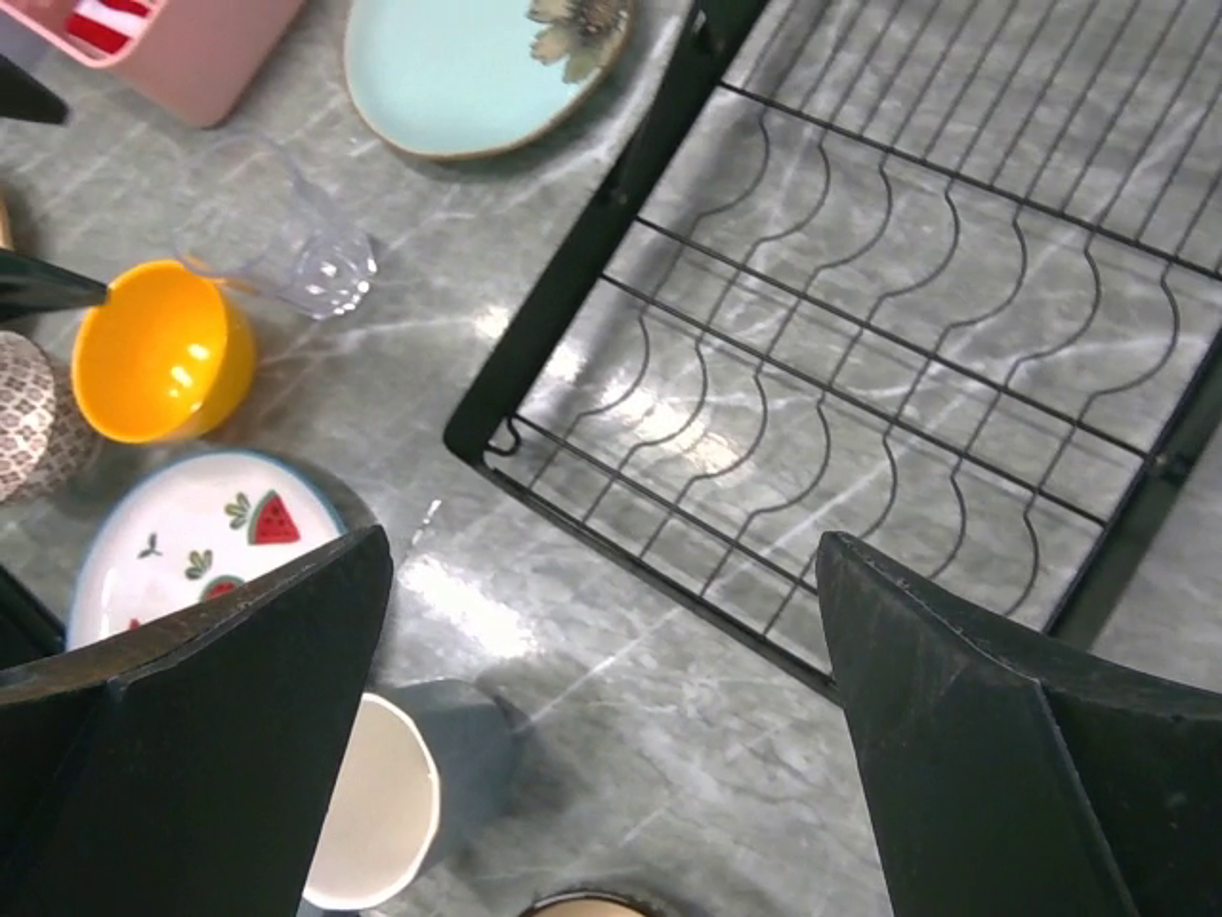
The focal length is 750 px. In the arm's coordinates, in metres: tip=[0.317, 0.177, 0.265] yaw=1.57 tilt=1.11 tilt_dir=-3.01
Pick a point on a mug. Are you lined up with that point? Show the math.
Mug: pixel (430, 755)
Where the gripper would land if it went straight down: (744, 590)
Offset right in the picture ≈ -0.112 m
Offset up in the picture ≈ -0.068 m
Picture right, in the arm's axes = (cos(yaw), sin(yaw)) = (cos(1.57), sin(1.57)) = (0.001, 1.000)
Picture up, in the arm's axes = (-sin(yaw), cos(yaw)) = (-1.000, 0.001)
Move = offset right * picture right + offset up * picture up = -0.112 * (0.001, 1.000) + (-0.068) * (-1.000, 0.001) = (0.068, -0.112) m
Goal = tip + move = (0.317, 0.177) + (0.068, -0.112) = (0.385, 0.065) m
Length of the move = sqrt(0.068^2 + (-0.112)^2) = 0.131 m
Lined up (within 0.02 m)? 0.131 >= 0.02, so no
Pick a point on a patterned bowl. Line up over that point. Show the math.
Patterned bowl: pixel (48, 440)
Where the gripper would land if it went straight down: (744, 590)
Offset right in the picture ≈ -0.399 m
Offset up in the picture ≈ 0.086 m
Picture right, in the arm's axes = (cos(yaw), sin(yaw)) = (cos(1.57), sin(1.57)) = (0.001, 1.000)
Picture up, in the arm's axes = (-sin(yaw), cos(yaw)) = (-1.000, 0.001)
Move = offset right * picture right + offset up * picture up = -0.399 * (0.001, 1.000) + 0.086 * (-1.000, 0.001) = (-0.086, -0.399) m
Goal = tip + move = (0.317, 0.177) + (-0.086, -0.399) = (0.231, -0.222) m
Length of the move = sqrt((-0.086)^2 + (-0.399)^2) = 0.408 m
Lined up before moving (within 0.02 m)? 0.408 >= 0.02, so no
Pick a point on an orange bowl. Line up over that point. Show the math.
Orange bowl: pixel (163, 354)
Where the gripper would land if it went straight down: (744, 590)
Offset right in the picture ≈ -0.357 m
Offset up in the picture ≈ 0.147 m
Picture right, in the arm's axes = (cos(yaw), sin(yaw)) = (cos(1.57), sin(1.57)) = (0.001, 1.000)
Picture up, in the arm's axes = (-sin(yaw), cos(yaw)) = (-1.000, 0.001)
Move = offset right * picture right + offset up * picture up = -0.357 * (0.001, 1.000) + 0.147 * (-1.000, 0.001) = (-0.147, -0.357) m
Goal = tip + move = (0.317, 0.177) + (-0.147, -0.357) = (0.170, -0.180) m
Length of the move = sqrt((-0.147)^2 + (-0.357)^2) = 0.386 m
Lined up before moving (within 0.02 m)? 0.386 >= 0.02, so no
